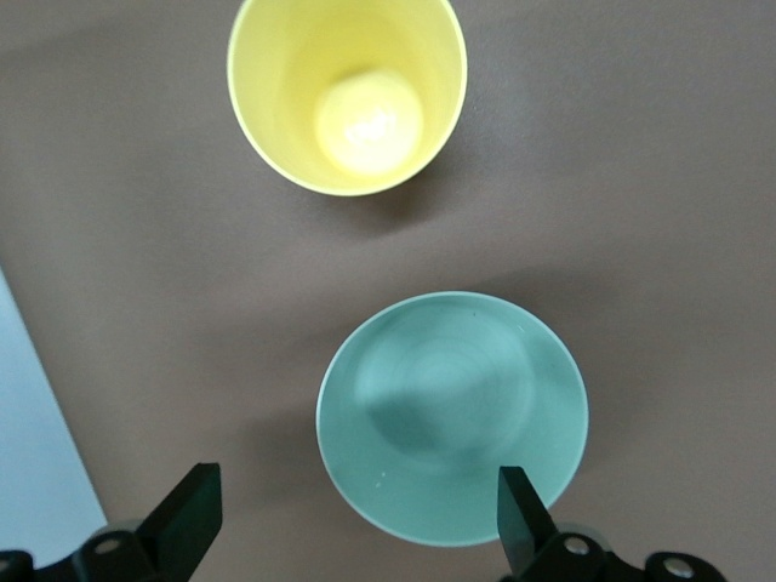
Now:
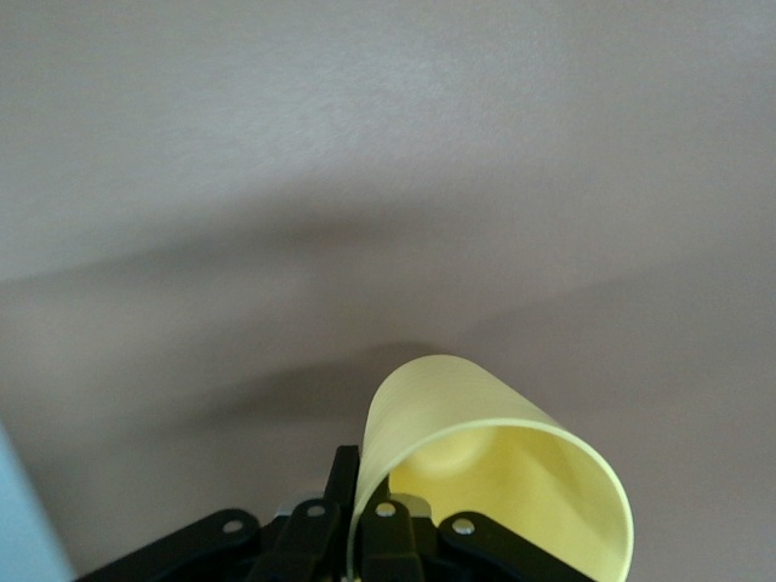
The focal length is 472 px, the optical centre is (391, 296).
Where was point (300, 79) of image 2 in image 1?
out of view
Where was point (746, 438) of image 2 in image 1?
[738, 216]
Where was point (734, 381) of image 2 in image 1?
[709, 140]
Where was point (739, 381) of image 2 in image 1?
[715, 140]
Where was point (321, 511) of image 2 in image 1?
on the gripper
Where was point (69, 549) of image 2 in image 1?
[31, 327]
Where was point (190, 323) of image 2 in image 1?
[121, 88]
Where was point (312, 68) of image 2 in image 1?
out of view
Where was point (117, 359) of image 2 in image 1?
[60, 127]
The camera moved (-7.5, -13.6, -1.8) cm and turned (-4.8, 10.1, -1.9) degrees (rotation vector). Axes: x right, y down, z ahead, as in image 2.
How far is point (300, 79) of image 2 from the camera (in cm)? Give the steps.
Same point in image 1: out of view, so can't triangulate
Depth ~ 18.8 cm
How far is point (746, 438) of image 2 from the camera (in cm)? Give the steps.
Same point in image 1: (738, 216)
Lens distortion: small
Corrected for the turn = (738, 216) rotated by (4.8, -10.1, 1.9) degrees = (630, 194)
Parallax in y = 194 - 438 = -244 px
Pixels from centre = 194 - 296 = -102 px
Depth = (focal length * move down - pixels from centre * move ahead) / parallax = (472 * (-13.6) - (-102) * (-1.8)) / (-244) = (-6419.2 - 183.6) / (-244) = -6602.8 / (-244) = 27.1 cm
